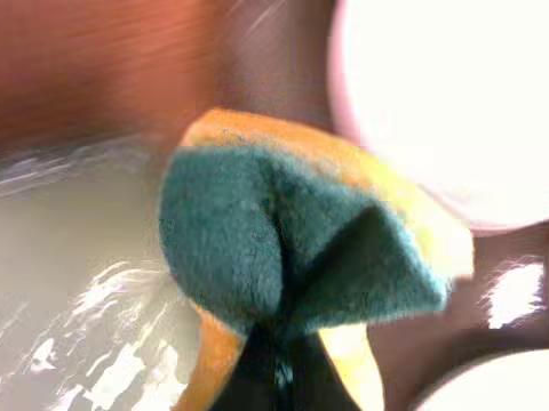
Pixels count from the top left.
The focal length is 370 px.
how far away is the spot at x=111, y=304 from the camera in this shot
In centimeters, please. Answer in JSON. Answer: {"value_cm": 21.6}
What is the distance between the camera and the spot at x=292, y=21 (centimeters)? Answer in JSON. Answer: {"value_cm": 20.1}
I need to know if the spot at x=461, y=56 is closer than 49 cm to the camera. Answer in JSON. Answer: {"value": true}
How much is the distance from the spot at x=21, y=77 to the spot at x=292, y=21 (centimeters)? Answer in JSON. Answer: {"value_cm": 14.6}
